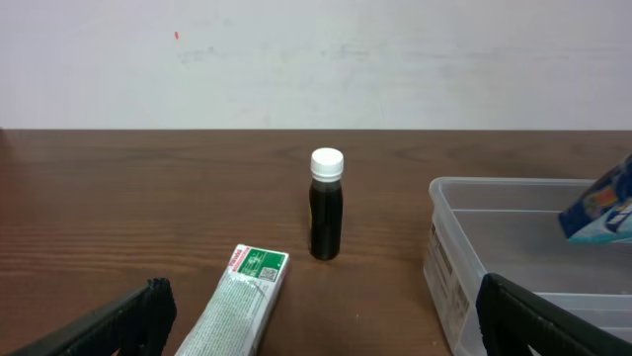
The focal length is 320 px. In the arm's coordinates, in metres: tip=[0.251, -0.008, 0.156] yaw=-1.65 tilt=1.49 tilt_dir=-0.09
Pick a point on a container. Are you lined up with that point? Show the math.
Container: pixel (497, 235)
Spot straight below the gripper: below the image
Offset right in the image ≈ 0.178 m
Offset up in the image ≈ 0.171 m
Image right, in the arm's axes = (cos(yaw), sin(yaw)) = (cos(-1.65), sin(-1.65)) = (-0.079, -0.997)
Image up, in the arm's axes = (-sin(yaw), cos(yaw)) = (0.997, -0.079)
Move = offset right * image right + offset up * image up = 0.178 * (-0.079, -0.997) + 0.171 * (0.997, -0.079) = (0.156, -0.191) m
Goal = tip + move = (0.251, -0.008) + (0.156, -0.191) = (0.407, -0.199) m
Length of the move = sqrt(0.156^2 + (-0.191)^2) = 0.247 m
Lined up (within 0.02 m)? 0.247 >= 0.02, so no
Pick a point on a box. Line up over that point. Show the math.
Box: pixel (224, 334)
Spot straight below the gripper: below the image
Offset right in the image ≈ -0.061 m
Offset up in the image ≈ 0.076 m
Image right, in the arm's axes = (cos(yaw), sin(yaw)) = (cos(-1.65), sin(-1.65)) = (-0.079, -0.997)
Image up, in the arm's axes = (-sin(yaw), cos(yaw)) = (0.997, -0.079)
Move = offset right * image right + offset up * image up = -0.061 * (-0.079, -0.997) + 0.076 * (0.997, -0.079) = (0.081, 0.055) m
Goal = tip + move = (0.251, -0.008) + (0.081, 0.055) = (0.332, 0.047) m
Length of the move = sqrt(0.081^2 + 0.055^2) = 0.098 m
Already lined up (within 0.02 m)? 0.098 >= 0.02, so no
